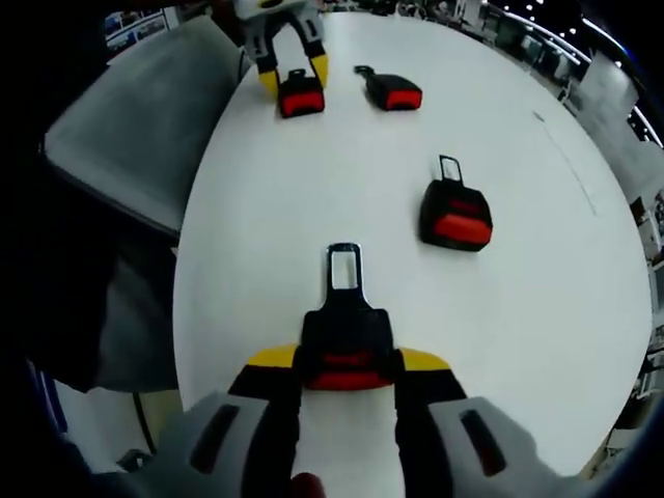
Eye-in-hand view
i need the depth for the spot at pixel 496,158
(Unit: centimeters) 18.9
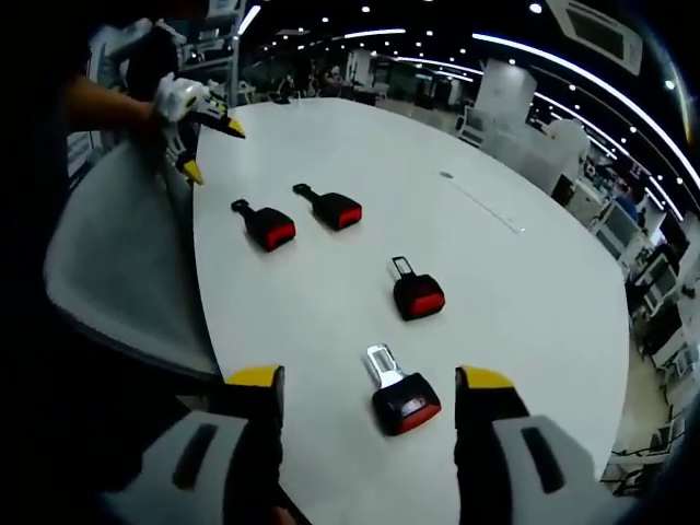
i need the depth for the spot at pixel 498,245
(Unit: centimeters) 38.1
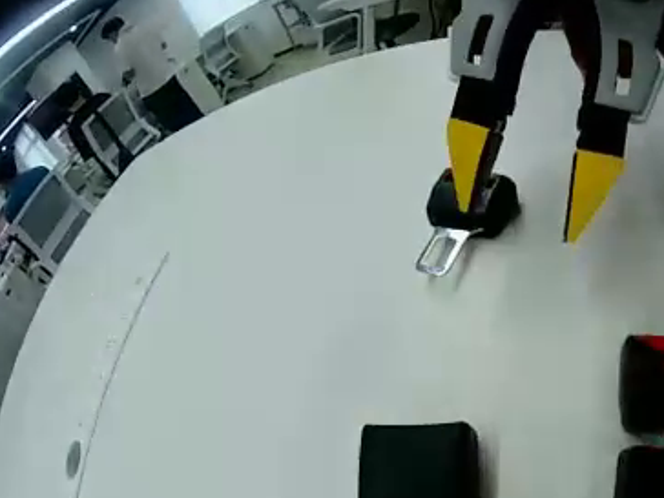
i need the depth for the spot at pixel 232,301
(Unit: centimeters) 29.1
